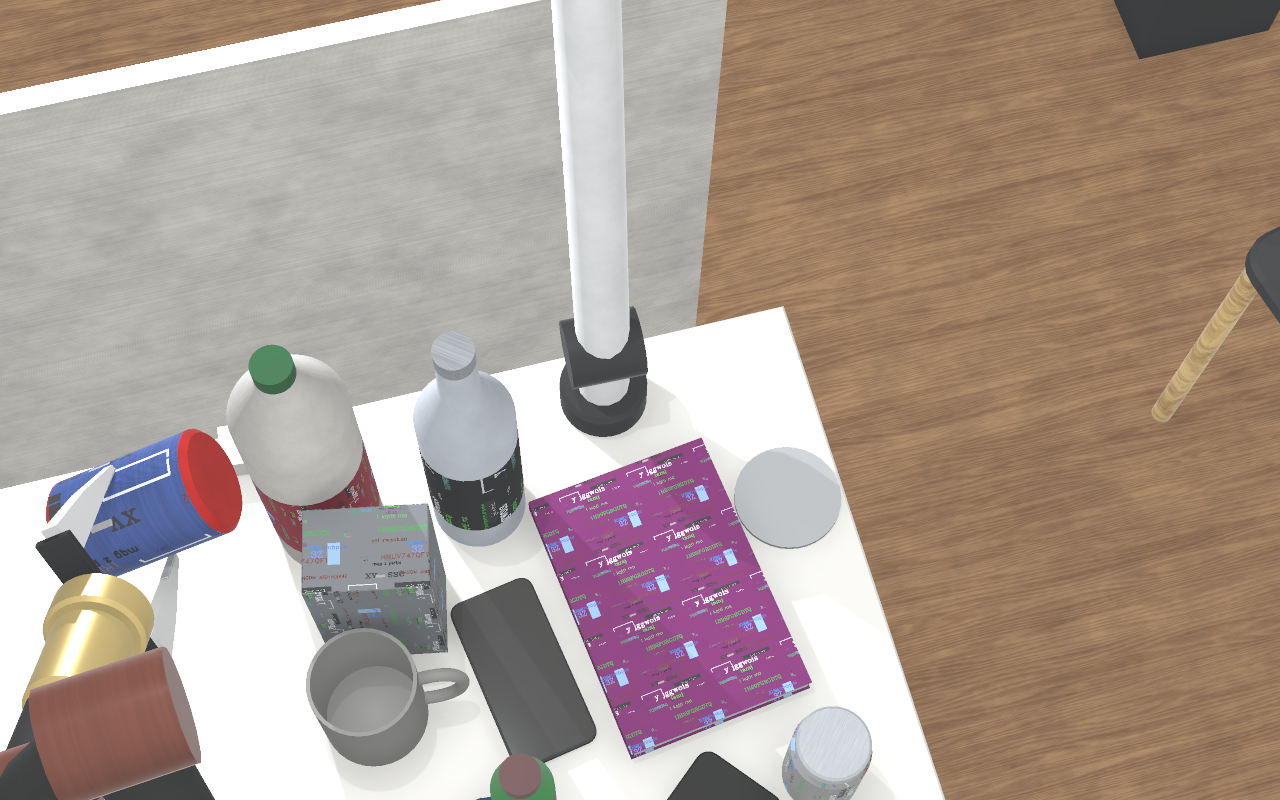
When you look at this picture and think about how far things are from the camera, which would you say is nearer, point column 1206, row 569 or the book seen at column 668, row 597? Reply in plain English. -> Comparing point column 1206, row 569 and the book seen at column 668, row 597, the smaller distance from the camera belongs to the book seen at column 668, row 597.
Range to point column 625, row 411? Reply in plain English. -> The camera sees point column 625, row 411 at a depth of 1.59 metres.
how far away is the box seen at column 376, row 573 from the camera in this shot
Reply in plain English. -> From where the picture was taken, the box seen at column 376, row 573 is about 1.39 metres away.
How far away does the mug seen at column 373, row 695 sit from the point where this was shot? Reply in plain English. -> The scene depth at the mug seen at column 373, row 695 is 1.53 metres.
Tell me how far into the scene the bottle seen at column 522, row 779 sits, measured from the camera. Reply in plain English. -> From the viewpoint of this photo, the bottle seen at column 522, row 779 is 1.36 metres away.
